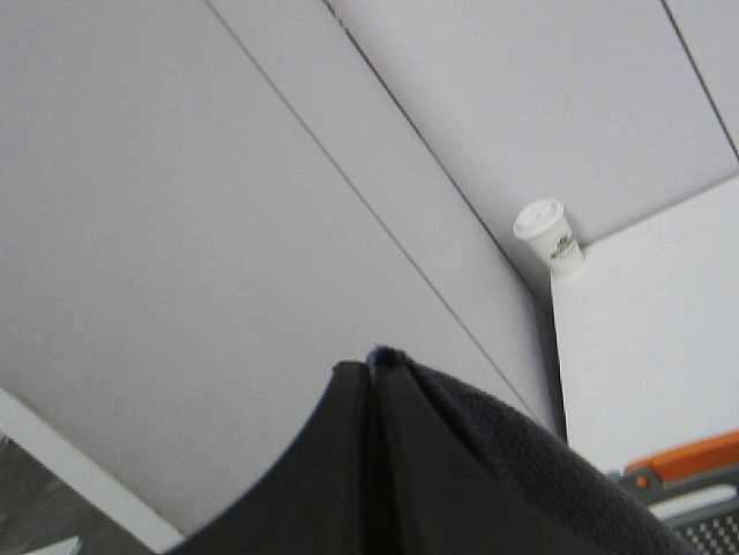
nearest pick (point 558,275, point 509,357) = point 509,357
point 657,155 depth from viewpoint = 37in
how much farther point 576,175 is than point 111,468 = 26in
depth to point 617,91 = 35in
